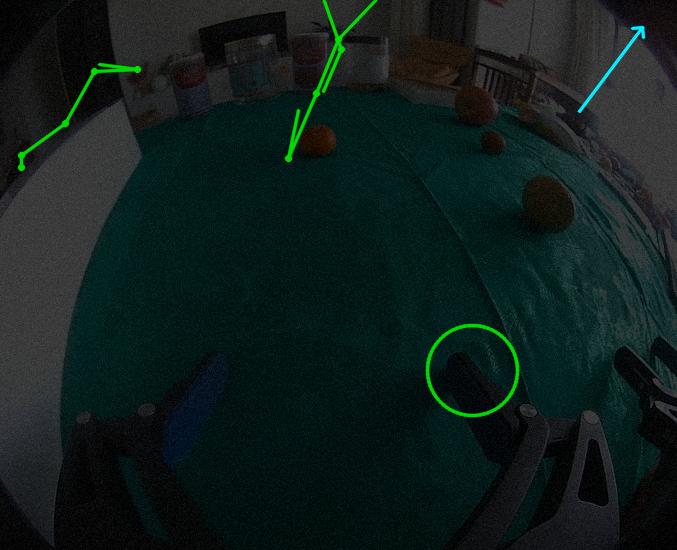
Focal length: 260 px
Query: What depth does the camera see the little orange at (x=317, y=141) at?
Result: In this image, the depth of the little orange at (x=317, y=141) is roughly 8.1 in.
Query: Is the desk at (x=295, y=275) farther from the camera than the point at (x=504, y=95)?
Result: no
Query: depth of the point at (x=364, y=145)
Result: The point at (x=364, y=145) has a depth from the camera of 9.3 in.
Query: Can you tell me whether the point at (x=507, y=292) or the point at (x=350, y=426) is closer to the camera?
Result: Of the two, the point at (x=507, y=292) and the point at (x=350, y=426), the one nearest the camera is the point at (x=350, y=426).
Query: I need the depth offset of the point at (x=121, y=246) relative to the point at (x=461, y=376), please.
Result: Along the viewing axis, the point at (x=121, y=246) lies beyond the point at (x=461, y=376) by 2.7 in.
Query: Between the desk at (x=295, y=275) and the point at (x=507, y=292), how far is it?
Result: Going straight from the point at (x=507, y=292) to the desk at (x=295, y=275) covers 5.0 in.
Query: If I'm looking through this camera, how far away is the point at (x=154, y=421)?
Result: Seen from the camera, the point at (x=154, y=421) lies at a depth of 2.3 in.
